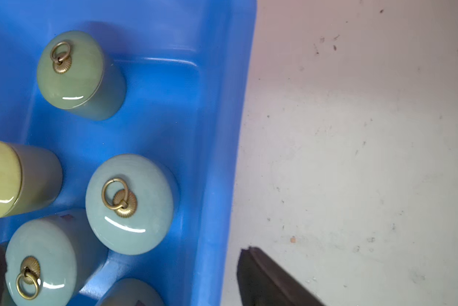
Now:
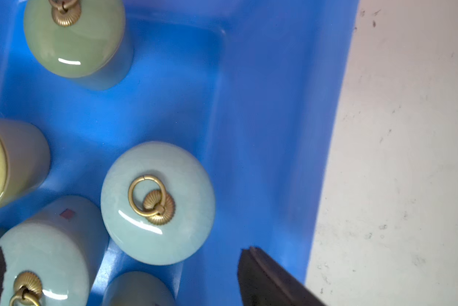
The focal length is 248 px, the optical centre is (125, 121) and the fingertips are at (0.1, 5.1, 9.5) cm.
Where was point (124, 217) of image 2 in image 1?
[100, 212]
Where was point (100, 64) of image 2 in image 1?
[88, 97]
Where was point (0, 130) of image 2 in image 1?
[19, 151]
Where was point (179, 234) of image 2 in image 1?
[141, 225]
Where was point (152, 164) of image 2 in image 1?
[120, 169]
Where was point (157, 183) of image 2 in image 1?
[123, 184]
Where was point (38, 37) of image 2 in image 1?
[45, 83]
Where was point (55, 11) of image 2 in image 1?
[54, 63]
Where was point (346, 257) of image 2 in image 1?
[334, 271]
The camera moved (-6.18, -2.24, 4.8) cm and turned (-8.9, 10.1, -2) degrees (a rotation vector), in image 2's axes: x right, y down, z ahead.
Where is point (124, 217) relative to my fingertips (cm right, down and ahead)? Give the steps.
In image 1: (100, 212)
Lens distortion: small
With the camera's turn undone = (100, 212) rotated by (8.9, -10.1, 2) degrees = (54, 171)
Shift in x = 54 − 124 = -70 px
Pixels from centre = 54 − 125 = -71 px
Depth = (focal length × move right − pixels from centre × move ahead) ÷ shift = (248 × (-6.18) − (-71) × 4.8) ÷ (-70) = (-1532.64 − (-340.8)) ÷ (-70) = -1191.84 ÷ (-70) = 17.0 cm
Right of the camera ≈ -0.1 cm
Down from the camera ≈ 6.1 cm
From the fingertips = (right, down, depth) − fingertips = (-0.1, 6.1, 17.0) − (0.1, 5.1, 9.5) = (-0.2, 1.0, 7.5) cm
Is that point where the fingertips would close? no
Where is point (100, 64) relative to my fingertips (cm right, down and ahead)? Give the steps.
In image 1: (88, 97)
Lens distortion: small
With the camera's turn undone = (88, 97) rotated by (8.9, -10.1, 2) degrees = (41, 53)
Shift in x = 41 − 100 = -59 px
Pixels from centre = 41 − 125 = -84 px
Depth = (focal length × move right − pixels from centre × move ahead) ÷ shift = (248 × (-6.18) − (-84) × 4.8) ÷ (-59) = (-1532.64 − (-403.2)) ÷ (-59) = -1129.44 ÷ (-59) = 19.1 cm
Right of the camera ≈ -1.9 cm
Down from the camera ≈ -4.1 cm
From the fingertips = (right, down, depth) − fingertips = (-1.9, -4.1, 19.1) − (0.1, 5.1, 9.5) = (-2.0, -9.2, 9.6) cm
Is that point where the fingertips would close? no
